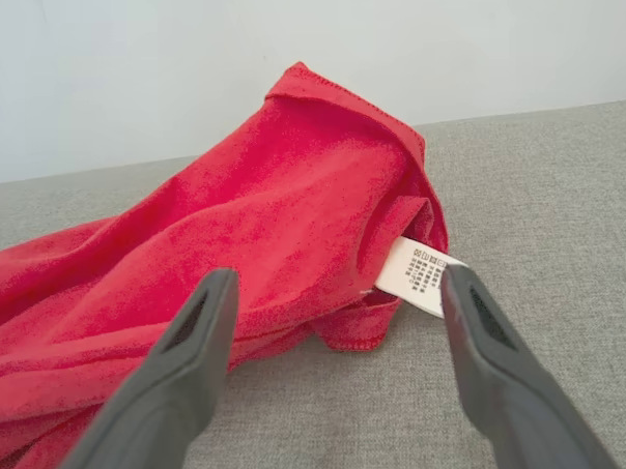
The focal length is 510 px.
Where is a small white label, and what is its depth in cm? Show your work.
Pixel: (414, 264)
Endpoints: (408, 302), (433, 248)
Span in pixels = sqrt((433 - 408)^2 + (302 - 248)^2) = 60 px
Physical span: about 2.3 cm
Distance = focal length * physical span / span in pixels = 510 * 2.3 / 60 = 19.6 cm
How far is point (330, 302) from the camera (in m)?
0.174
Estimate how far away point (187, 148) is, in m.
0.614
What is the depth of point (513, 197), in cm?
27.0
